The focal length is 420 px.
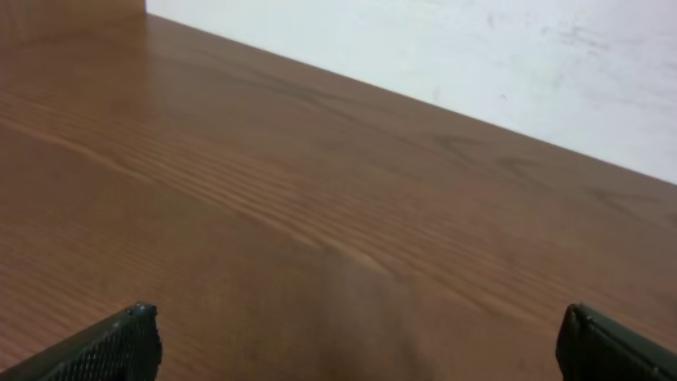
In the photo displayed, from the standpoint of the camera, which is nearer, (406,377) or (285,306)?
(406,377)

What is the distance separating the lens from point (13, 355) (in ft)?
0.79

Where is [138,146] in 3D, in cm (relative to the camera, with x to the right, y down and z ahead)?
(-19.5, -4.3, 41.3)

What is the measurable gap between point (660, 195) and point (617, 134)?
0.09 metres

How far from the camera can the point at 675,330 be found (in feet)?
1.11

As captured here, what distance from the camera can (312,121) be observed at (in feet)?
1.67

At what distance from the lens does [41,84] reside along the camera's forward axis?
0.47 metres

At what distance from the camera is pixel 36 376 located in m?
0.07

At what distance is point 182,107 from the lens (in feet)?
1.59

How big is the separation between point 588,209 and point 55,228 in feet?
1.69

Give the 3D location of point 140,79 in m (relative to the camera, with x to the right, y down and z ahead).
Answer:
(-0.244, -0.138, 0.521)

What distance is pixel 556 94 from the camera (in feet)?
1.77

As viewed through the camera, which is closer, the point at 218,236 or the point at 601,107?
the point at 218,236

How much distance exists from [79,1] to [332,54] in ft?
1.18

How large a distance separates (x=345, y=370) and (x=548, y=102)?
18.12 inches

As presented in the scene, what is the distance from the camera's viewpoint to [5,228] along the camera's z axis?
1.010 ft

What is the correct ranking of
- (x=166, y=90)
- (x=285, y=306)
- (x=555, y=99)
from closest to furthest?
(x=285, y=306) < (x=166, y=90) < (x=555, y=99)

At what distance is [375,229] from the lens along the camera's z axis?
37.6 cm

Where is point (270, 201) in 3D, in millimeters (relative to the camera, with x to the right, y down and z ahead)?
(-61, 10, 380)

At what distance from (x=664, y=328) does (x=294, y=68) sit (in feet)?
1.75

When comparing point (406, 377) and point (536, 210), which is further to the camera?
point (536, 210)

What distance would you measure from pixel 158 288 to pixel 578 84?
0.53 m

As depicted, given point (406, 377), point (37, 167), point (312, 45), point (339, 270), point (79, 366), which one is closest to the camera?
point (79, 366)
